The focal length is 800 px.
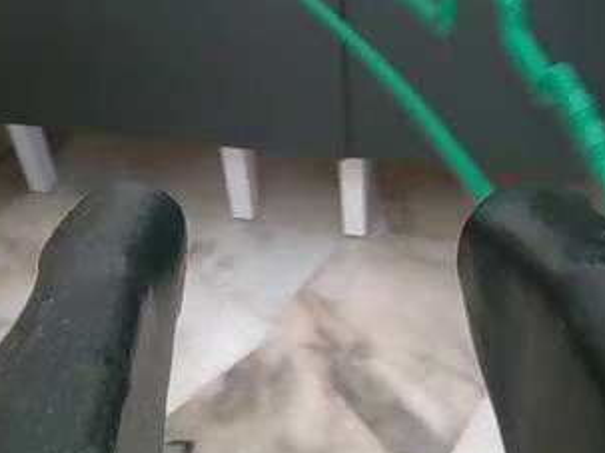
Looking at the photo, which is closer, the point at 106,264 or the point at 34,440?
the point at 34,440

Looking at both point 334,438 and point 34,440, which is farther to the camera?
point 334,438

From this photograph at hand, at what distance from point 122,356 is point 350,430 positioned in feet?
3.235

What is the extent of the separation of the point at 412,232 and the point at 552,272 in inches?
48.17

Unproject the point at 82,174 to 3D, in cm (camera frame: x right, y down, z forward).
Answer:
(-40.6, -9.5, 147.3)

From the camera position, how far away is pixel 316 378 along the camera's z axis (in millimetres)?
1084

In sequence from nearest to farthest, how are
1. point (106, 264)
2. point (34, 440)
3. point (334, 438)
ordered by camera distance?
point (34, 440) → point (106, 264) → point (334, 438)

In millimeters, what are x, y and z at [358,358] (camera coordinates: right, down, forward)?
(74, 178, 1105)

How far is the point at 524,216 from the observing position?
9.2cm

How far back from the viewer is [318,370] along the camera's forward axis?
1093mm

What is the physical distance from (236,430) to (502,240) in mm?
978

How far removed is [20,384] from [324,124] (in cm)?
102.3

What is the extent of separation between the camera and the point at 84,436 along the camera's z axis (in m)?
0.060

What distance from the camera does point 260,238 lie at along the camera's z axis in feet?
4.289

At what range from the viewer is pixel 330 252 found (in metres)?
1.273

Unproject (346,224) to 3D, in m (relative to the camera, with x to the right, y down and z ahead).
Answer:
(0.068, -0.003, 1.282)

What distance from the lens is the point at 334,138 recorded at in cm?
108.4

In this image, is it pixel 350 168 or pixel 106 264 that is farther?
pixel 350 168

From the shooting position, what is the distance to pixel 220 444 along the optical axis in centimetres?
101.5

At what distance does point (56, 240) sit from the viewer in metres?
0.088

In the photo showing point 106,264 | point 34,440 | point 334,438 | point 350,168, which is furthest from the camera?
point 350,168

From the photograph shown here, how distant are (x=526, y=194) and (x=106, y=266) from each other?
50mm

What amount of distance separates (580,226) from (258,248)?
120.3 cm
